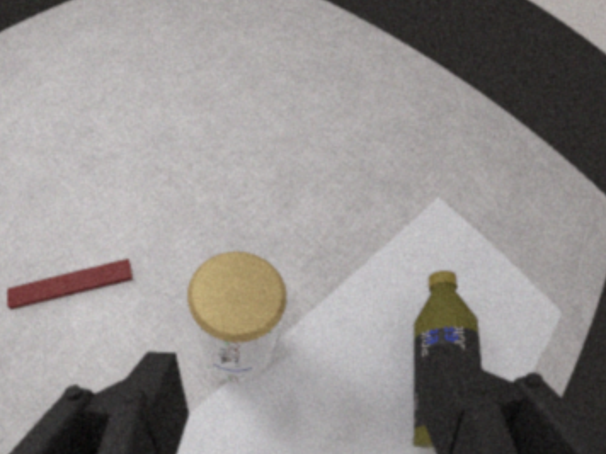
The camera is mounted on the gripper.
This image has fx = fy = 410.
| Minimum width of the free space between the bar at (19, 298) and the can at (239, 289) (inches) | 3.6 |
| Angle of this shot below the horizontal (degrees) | 54 |
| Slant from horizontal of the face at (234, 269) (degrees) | 0 |
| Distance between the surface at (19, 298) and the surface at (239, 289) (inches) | 10.1 |
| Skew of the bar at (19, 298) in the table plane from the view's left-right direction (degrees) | 21 |
